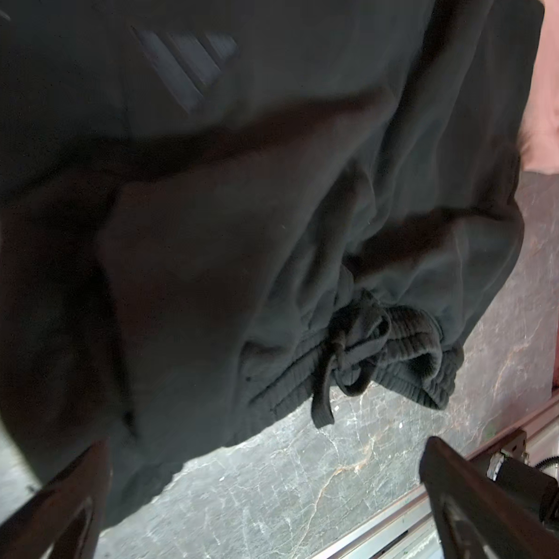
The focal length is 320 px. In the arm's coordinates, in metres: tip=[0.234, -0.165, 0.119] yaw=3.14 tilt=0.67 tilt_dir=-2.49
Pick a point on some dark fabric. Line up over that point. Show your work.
Dark fabric: pixel (361, 103)
Going straight down, the gripper lands at: (162, 354)
Offset right in the picture ~ 0.135 m
Offset up in the picture ~ 0.154 m
Picture right, in the arm's axes = (cos(yaw), sin(yaw)) = (cos(3.14), sin(3.14)) = (-1.000, 0.002)
Picture up, in the arm's axes = (-sin(yaw), cos(yaw)) = (-0.002, -1.000)
Move = offset right * picture right + offset up * picture up = 0.135 * (-1.000, 0.002) + 0.154 * (-0.002, -1.000) = (-0.135, -0.154) m
New position = tip + move = (0.234, -0.165) + (-0.135, -0.154) = (0.099, -0.319) m
Distance to move = sqrt((-0.135)**2 + (-0.154)**2) = 0.205 m
Lined up before moving (within 0.02 m)? 0.205 >= 0.02, so no
